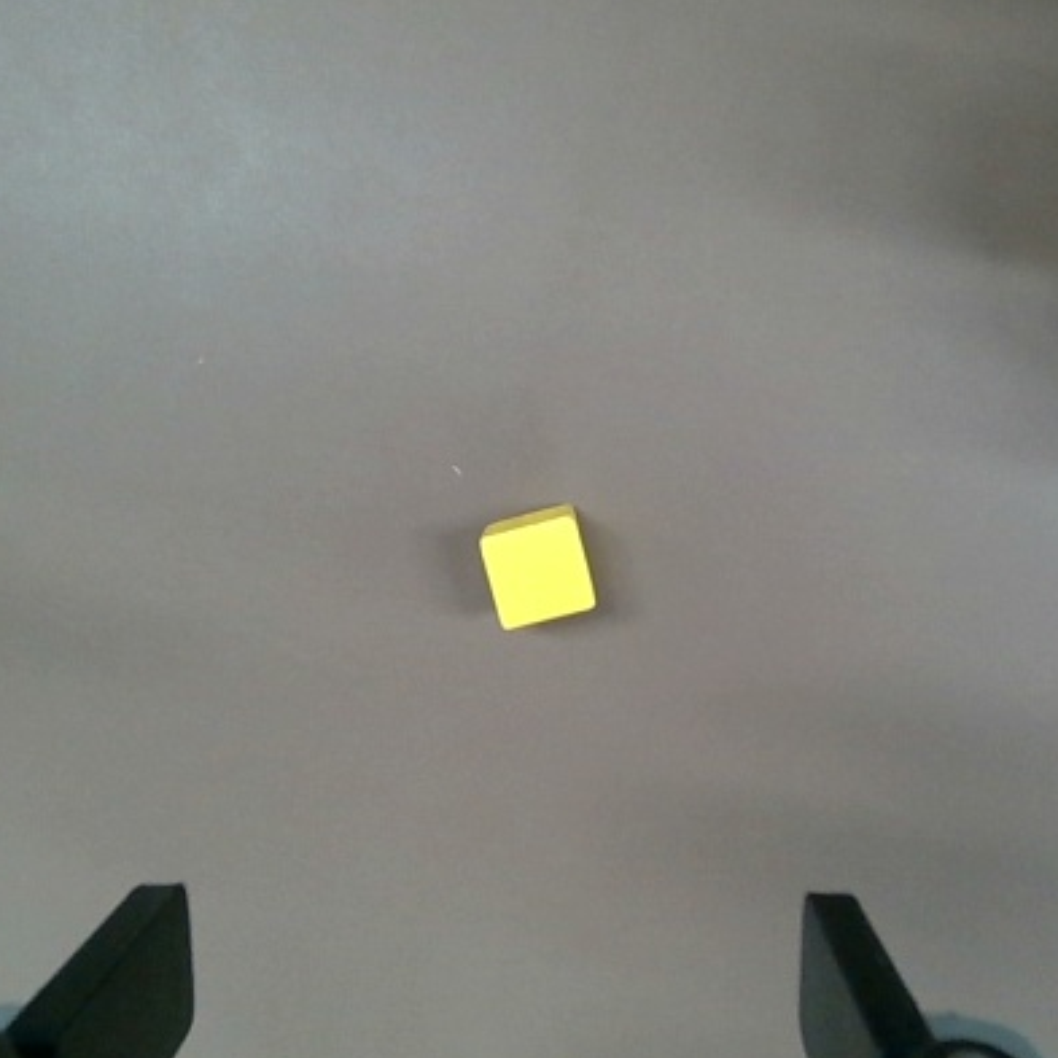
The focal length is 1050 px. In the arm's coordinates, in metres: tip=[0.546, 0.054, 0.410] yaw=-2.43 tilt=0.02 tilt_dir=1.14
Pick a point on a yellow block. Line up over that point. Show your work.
Yellow block: pixel (537, 572)
Where the gripper would land: (561, 567)
Offset right in the image ≈ -0.013 m
Offset up in the image ≈ -0.002 m
Image right, in the arm's axes = (cos(yaw), sin(yaw)) = (cos(-2.43), sin(-2.43)) = (-0.757, -0.653)
Image up, in the arm's axes = (-sin(yaw), cos(yaw)) = (0.653, -0.757)
Move = offset right × image right + offset up × image up = -0.013 × (-0.757, -0.653) + (-0.002) × (0.653, -0.757) = (0.009, 0.010) m
Target = tip + move = (0.546, 0.054) + (0.009, 0.010) = (0.555, 0.064) m
Distance to move = √(0.009² + 0.010²) = 0.013 m
Already lined up (within 0.02 m)? 0.013 < 0.02, so yes
